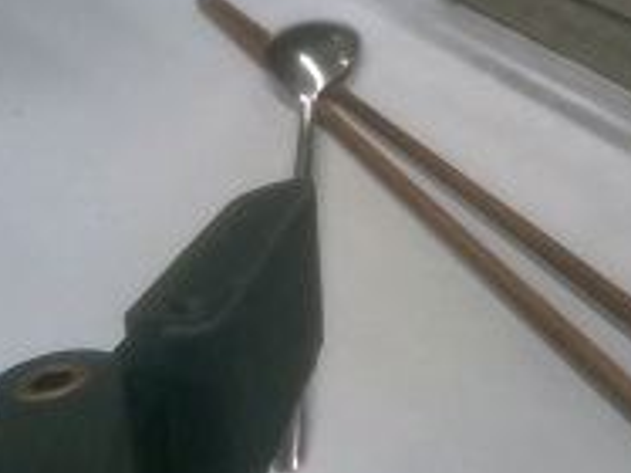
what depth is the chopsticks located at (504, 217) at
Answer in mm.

225 mm.

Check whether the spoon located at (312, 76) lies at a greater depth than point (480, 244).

yes

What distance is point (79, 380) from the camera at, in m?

Around 0.072 m.

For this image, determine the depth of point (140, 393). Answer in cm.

7.2 cm from the camera.

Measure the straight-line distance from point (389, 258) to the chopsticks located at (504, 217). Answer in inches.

They're about 1.5 in apart.

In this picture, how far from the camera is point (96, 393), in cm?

That's 7.0 cm.

